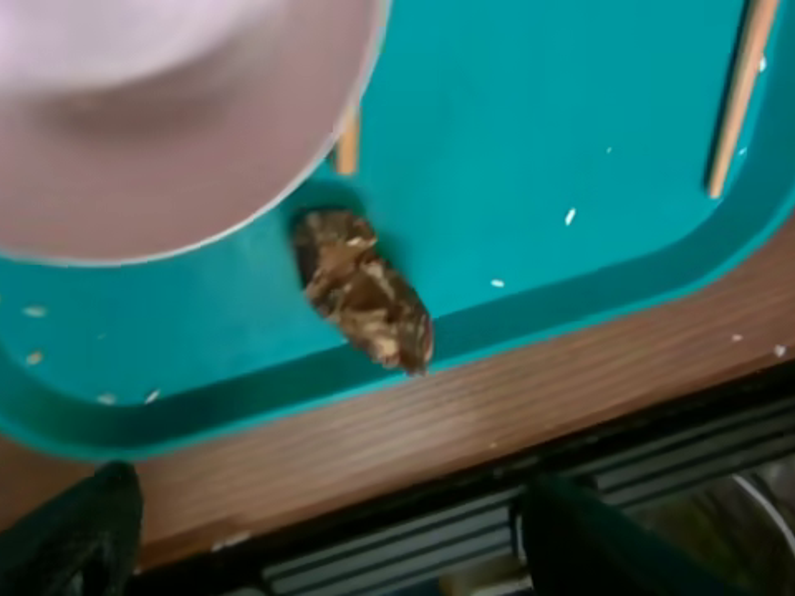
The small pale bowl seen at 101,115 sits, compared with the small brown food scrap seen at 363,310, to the left in the photo.
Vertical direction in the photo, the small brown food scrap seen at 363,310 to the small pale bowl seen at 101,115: up.
